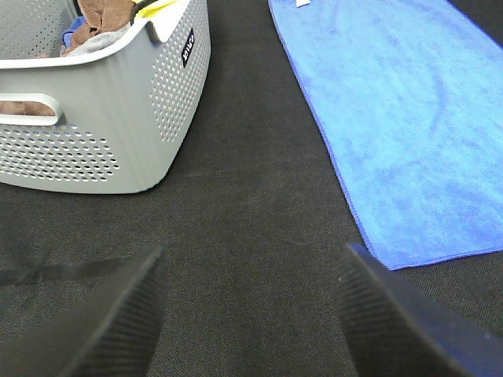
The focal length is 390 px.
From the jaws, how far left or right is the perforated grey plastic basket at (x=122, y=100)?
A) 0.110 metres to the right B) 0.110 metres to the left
B

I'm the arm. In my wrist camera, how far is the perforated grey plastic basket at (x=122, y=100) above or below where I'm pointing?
0.008 metres up

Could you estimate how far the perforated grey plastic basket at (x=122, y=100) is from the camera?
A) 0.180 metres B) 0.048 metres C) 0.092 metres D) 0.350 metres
D

